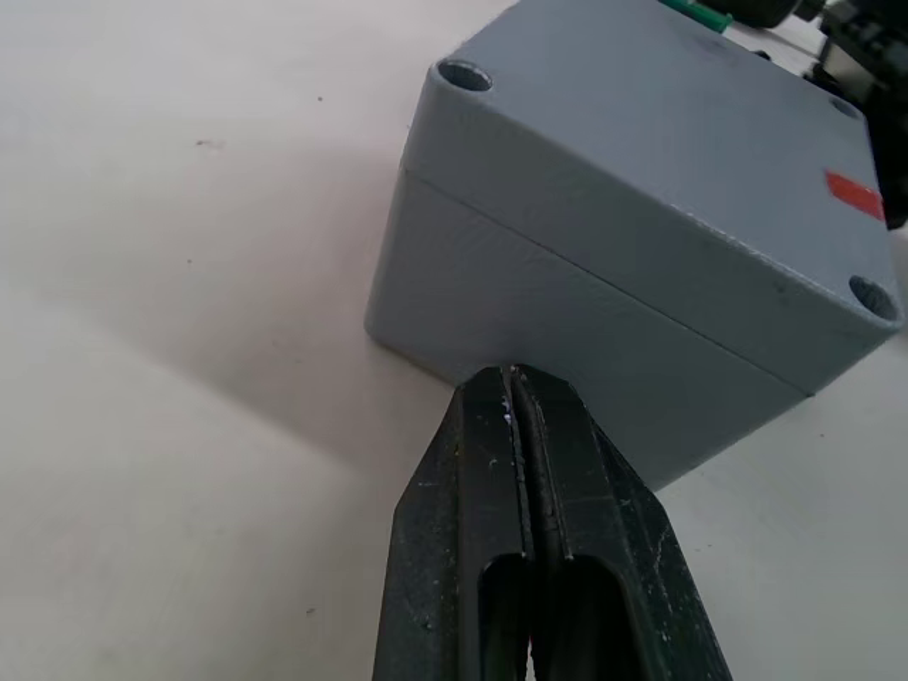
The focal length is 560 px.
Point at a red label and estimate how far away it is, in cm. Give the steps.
Position in the image: (846, 190)
Edges: (826, 179), (883, 208)
Size in pixels = √((883 - 826)² + (208 - 179)²) = 64 px
Physical size ≈ 1.1 cm
Distance from the camera = focal length × physical size / size in pixels = 560 × 1.1 / 64 = 9.6 cm
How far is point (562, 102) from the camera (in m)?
0.076
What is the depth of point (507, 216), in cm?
7.8
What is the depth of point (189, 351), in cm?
9.8
